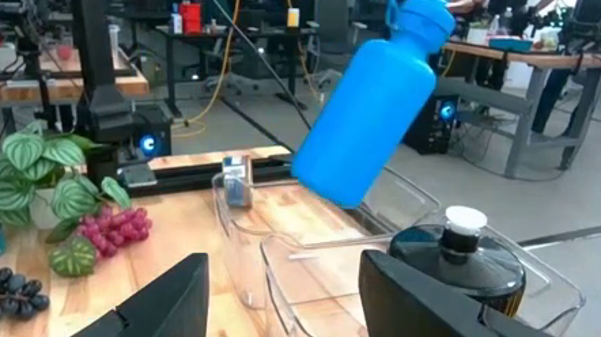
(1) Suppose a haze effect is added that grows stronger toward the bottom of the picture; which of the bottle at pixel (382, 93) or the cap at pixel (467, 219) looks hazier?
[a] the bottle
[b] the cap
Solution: [b] the cap
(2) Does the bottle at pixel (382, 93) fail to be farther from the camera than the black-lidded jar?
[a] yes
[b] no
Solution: [b] no
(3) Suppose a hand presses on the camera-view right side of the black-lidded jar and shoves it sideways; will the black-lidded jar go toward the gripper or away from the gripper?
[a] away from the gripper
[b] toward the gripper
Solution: [b] toward the gripper
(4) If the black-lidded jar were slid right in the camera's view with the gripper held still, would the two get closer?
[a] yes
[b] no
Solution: [b] no
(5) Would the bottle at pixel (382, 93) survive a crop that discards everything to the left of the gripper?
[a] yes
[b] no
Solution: [a] yes
